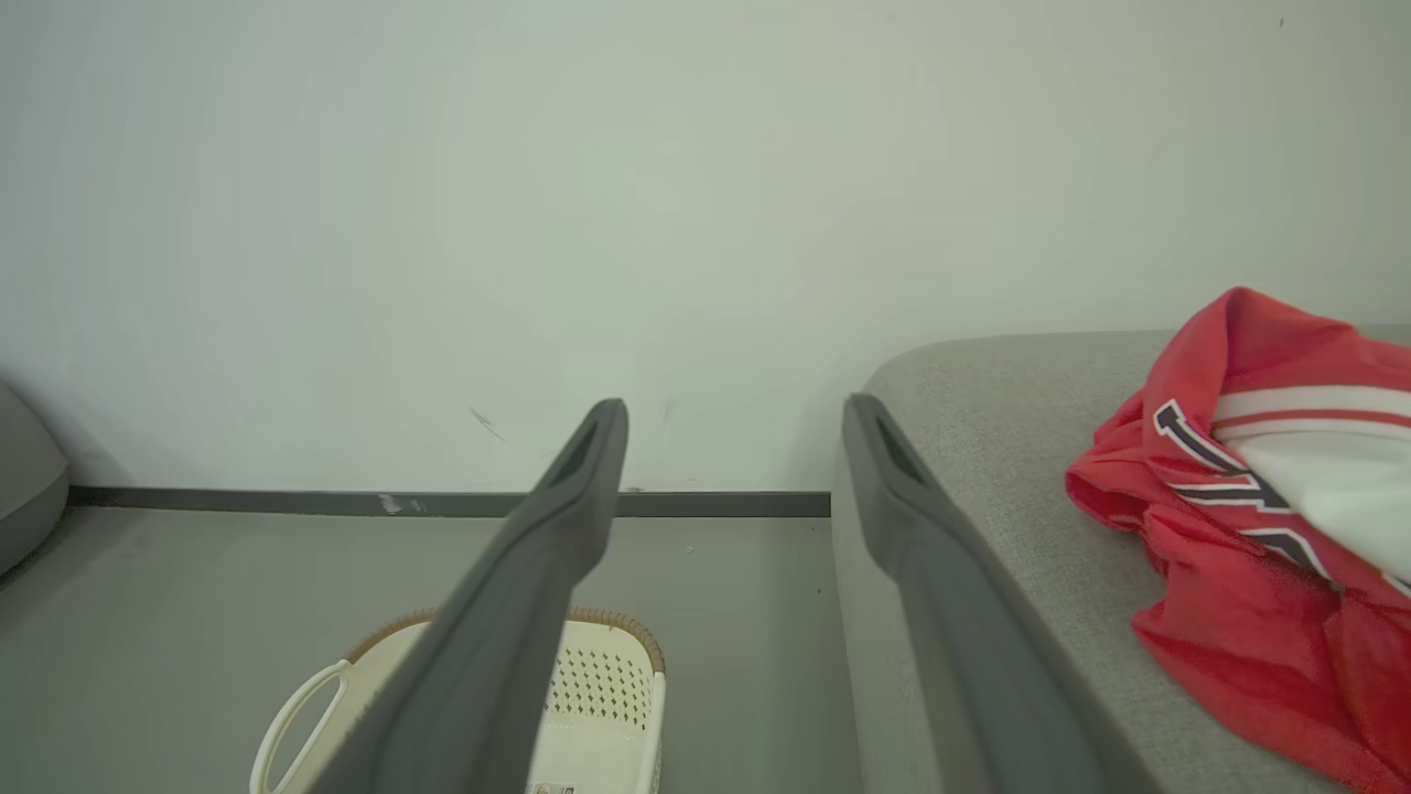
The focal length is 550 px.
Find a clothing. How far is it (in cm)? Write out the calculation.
Location: (1268, 518)
Endpoints: (1237, 288), (1237, 733)
Size in the image = 733 - 288 = 445 px
Real size ~ 16.0 cm
Depth = focal length * real size / size in the image = 550 * 16.0 / 445 = 19.8 cm
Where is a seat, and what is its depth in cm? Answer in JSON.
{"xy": [991, 440], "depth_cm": 34.6}
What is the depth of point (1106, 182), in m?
0.492
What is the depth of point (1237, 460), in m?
0.196
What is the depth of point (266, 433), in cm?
78.7
